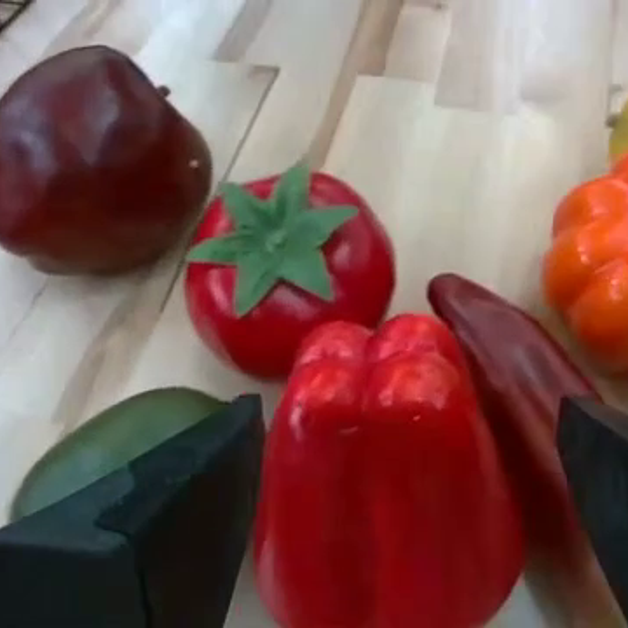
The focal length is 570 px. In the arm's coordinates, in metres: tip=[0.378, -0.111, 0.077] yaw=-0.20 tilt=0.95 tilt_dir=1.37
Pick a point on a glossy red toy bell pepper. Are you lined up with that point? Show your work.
Glossy red toy bell pepper: at (393, 471)
Going straight down, the gripper lands at: (411, 437)
Error right in the picture ≈ -0.004 m
Error up in the picture ≈ -0.005 m
Picture right, in the arm's axes = (cos(yaw), sin(yaw)) = (cos(-0.20), sin(-0.20)) = (0.980, -0.199)
Picture up, in the arm's axes = (-sin(yaw), cos(yaw)) = (0.199, 0.980)
Move = error right × picture right + error up × picture up = -0.004 × (0.980, -0.199) + (-0.005) × (0.199, 0.980) = (-0.005, -0.004) m
Target = tip + move = (0.378, -0.111) + (-0.005, -0.004) = (0.373, -0.115) m
Length of the move = √((-0.005)² + (-0.004)²) = 0.006 m
Lined up (within 0.02 m)? 0.006 < 0.02, so yes
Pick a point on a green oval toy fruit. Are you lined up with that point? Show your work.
Green oval toy fruit: at (110, 445)
Going straight down, the gripper lands at: (411, 437)
Error right in the picture ≈ -0.079 m
Error up in the picture ≈ 0.011 m
Picture right, in the arm's axes = (cos(yaw), sin(yaw)) = (cos(-0.20), sin(-0.20)) = (0.980, -0.199)
Picture up, in the arm's axes = (-sin(yaw), cos(yaw)) = (0.199, 0.980)
Move = error right × picture right + error up × picture up = -0.079 × (0.980, -0.199) + 0.011 × (0.199, 0.980) = (-0.075, 0.027) m
Target = tip + move = (0.378, -0.111) + (-0.075, 0.027) = (0.303, -0.084) m
Length of the move = √((-0.075)² + 0.027²) = 0.080 m
Lined up (within 0.02 m)? 0.080 ≥ 0.02, so no
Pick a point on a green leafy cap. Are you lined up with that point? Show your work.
Green leafy cap: at (286, 266)
Going straight down, the gripper lands at: (411, 437)
Error right in the picture ≈ -0.032 m
Error up in the picture ≈ 0.057 m
Picture right, in the arm's axes = (cos(yaw), sin(yaw)) = (cos(-0.20), sin(-0.20)) = (0.980, -0.199)
Picture up, in the arm's axes = (-sin(yaw), cos(yaw)) = (0.199, 0.980)
Move = error right × picture right + error up × picture up = -0.032 × (0.980, -0.199) + 0.057 × (0.199, 0.980) = (-0.020, 0.062) m
Target = tip + move = (0.378, -0.111) + (-0.020, 0.062) = (0.358, -0.049) m
Length of the move = √((-0.020)² + 0.062²) = 0.065 m
Lined up (within 0.02 m)? 0.065 ≥ 0.02, so no
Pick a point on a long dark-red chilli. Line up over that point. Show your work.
Long dark-red chilli: at (518, 388)
Going straight down, the gripper lands at: (411, 437)
Error right in the picture ≈ 0.036 m
Error up in the picture ≈ 0.033 m
Picture right, in the arm's axes = (cos(yaw), sin(yaw)) = (cos(-0.20), sin(-0.20)) = (0.980, -0.199)
Picture up, in the arm's axes = (-sin(yaw), cos(yaw)) = (0.199, 0.980)
Move = error right × picture right + error up × picture up = 0.036 × (0.980, -0.199) + 0.033 × (0.199, 0.980) = (0.042, 0.025) m
Target = tip + move = (0.378, -0.111) + (0.042, 0.025) = (0.420, -0.086) m
Length of the move = √(0.042² + 0.025²) = 0.049 m
Lined up before the move (within 0.02 m)? 0.049 ≥ 0.02, so no
